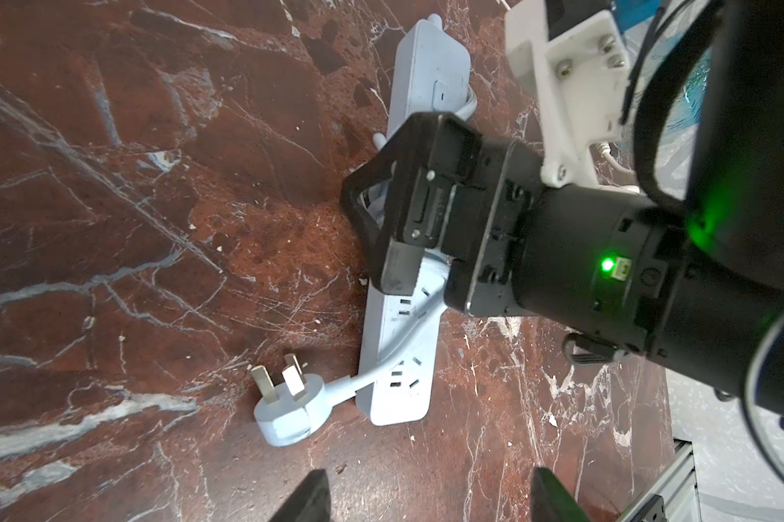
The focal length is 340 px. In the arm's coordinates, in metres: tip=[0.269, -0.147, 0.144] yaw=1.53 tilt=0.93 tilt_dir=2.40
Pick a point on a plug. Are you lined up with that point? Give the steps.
Plug: at (290, 407)
Where the gripper would land if lowered straight down: (290, 430)
Offset right in the image ≈ 0.000 m
Offset up in the image ≈ 0.010 m
Image right, in the arm's axes = (cos(yaw), sin(yaw)) = (cos(1.53), sin(1.53)) = (0.041, 0.999)
Image up, in the arm's axes = (-sin(yaw), cos(yaw)) = (-0.999, 0.041)
Move = offset right × image right + offset up × image up = 0.000 × (0.041, 0.999) + 0.010 × (-0.999, 0.041) = (-0.010, 0.000) m
Goal = tip + move = (0.269, -0.147) + (-0.010, 0.000) = (0.259, -0.147) m
Distance to move = √((-0.010)² + 0.000²) = 0.010 m
Lined up (within 0.02 m)? 0.010 < 0.02, so yes
